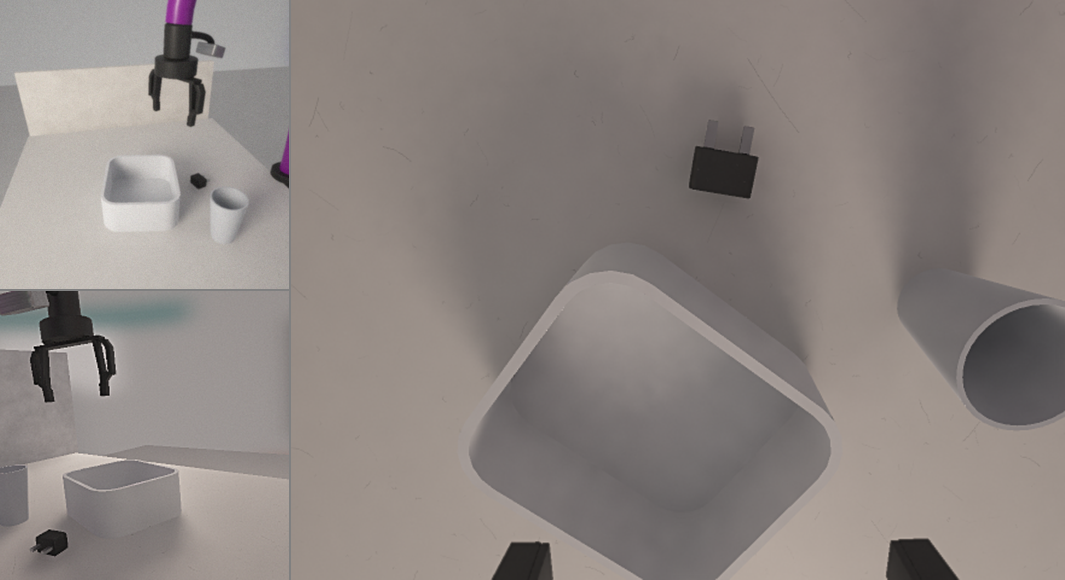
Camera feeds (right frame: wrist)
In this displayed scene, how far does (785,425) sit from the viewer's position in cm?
36.6

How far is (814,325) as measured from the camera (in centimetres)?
34.9

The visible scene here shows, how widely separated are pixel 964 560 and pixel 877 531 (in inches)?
3.13

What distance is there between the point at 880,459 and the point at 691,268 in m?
0.210

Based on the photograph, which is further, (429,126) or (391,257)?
(391,257)

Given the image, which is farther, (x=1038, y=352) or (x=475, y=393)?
(x=475, y=393)

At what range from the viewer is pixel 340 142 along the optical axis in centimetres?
31.9

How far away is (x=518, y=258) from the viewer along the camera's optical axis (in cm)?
33.9

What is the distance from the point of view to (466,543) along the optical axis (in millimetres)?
411

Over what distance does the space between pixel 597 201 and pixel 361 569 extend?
0.380 metres

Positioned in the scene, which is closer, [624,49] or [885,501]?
[624,49]

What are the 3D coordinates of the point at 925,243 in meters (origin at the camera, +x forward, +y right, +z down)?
(0.331, 0.166, -0.031)

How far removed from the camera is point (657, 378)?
0.360 meters

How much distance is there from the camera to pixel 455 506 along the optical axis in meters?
0.400

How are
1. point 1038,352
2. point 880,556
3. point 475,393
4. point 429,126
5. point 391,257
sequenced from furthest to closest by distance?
point 880,556 > point 475,393 > point 391,257 > point 429,126 > point 1038,352

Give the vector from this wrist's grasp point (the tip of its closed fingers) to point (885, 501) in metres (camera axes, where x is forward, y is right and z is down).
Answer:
(0.253, 0.153, 0.093)

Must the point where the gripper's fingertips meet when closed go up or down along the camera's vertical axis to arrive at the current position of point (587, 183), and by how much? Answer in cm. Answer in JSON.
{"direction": "up", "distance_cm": 14.5}

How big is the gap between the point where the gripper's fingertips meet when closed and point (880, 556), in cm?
34.3

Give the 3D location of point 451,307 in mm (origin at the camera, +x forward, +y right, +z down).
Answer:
(350, -161, 12)

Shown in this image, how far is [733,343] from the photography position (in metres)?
0.273

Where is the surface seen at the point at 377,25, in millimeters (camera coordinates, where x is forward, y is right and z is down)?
(298, -182, -160)

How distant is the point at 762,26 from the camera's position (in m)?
0.295

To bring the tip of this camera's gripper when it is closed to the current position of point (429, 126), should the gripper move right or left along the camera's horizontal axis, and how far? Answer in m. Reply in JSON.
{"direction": "left", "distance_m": 0.170}

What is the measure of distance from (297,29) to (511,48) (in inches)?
5.13

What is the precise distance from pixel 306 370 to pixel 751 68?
14.97 inches

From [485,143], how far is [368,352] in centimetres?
17.9

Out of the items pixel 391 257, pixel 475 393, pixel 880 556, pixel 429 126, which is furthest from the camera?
pixel 880 556
